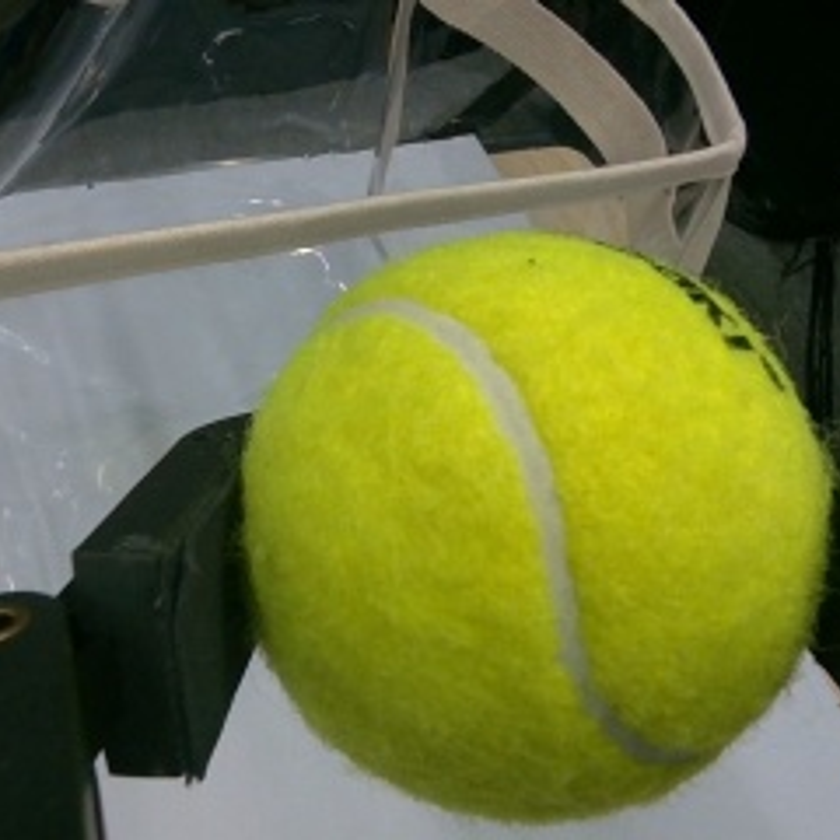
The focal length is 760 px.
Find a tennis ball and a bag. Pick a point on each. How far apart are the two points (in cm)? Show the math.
Tennis ball: pixel (540, 470), depth ≈ 6.3 cm
Bag: pixel (103, 180), depth ≈ 42.2 cm
Offset across the image ≈ 24.4 cm
Depth offset = 42.2 - 6.3 = 35.9 cm
Straight-line distance = √(offset across the image² + depth offset²) = √(24.4² + 35.9²) = 43.4 cm
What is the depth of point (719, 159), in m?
0.201
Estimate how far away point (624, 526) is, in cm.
6.3
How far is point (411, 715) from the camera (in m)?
0.068
